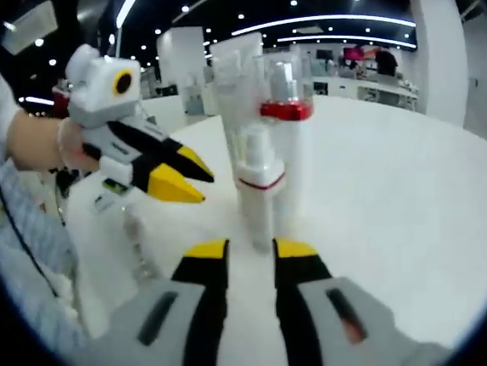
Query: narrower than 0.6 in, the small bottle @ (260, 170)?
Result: no
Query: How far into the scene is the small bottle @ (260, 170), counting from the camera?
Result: about 4.7 in
